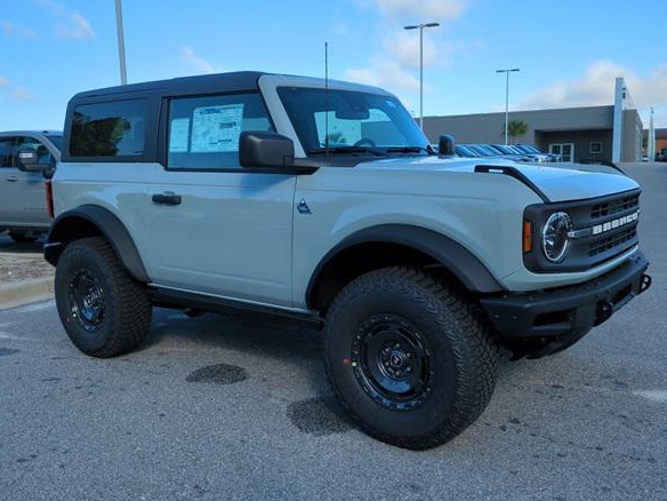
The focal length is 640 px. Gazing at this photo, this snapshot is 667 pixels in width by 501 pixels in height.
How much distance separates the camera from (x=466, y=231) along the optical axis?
2.98 m

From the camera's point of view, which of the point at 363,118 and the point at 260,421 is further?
the point at 363,118

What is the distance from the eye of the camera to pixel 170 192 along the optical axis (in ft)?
13.8

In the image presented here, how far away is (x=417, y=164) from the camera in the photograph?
11.2 ft

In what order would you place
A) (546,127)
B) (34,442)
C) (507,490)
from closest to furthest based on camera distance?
(507,490)
(34,442)
(546,127)

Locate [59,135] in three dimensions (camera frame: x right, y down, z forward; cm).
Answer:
(-421, -177, 1001)

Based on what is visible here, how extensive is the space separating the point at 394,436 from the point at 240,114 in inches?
83.7

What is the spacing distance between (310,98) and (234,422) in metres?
1.99

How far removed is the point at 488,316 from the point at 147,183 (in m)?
2.54

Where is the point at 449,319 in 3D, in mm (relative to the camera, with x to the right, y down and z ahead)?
(543, 323, 3004)

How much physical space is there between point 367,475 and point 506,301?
103cm

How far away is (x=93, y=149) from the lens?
4.90 m

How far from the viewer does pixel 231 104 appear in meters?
4.06

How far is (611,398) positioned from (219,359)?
2.66m

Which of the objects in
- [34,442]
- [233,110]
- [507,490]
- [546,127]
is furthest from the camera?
[546,127]

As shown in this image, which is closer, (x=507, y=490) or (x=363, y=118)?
(x=507, y=490)

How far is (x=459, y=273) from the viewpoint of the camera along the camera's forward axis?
294cm

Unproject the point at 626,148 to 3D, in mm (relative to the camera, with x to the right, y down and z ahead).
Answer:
(28885, -10077, 63256)

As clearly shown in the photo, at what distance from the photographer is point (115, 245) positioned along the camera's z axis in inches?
177

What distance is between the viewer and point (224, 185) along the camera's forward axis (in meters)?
3.93

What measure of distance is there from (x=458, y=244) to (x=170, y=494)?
172 cm

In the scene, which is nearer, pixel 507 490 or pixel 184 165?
pixel 507 490

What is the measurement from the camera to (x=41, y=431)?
3.53 metres
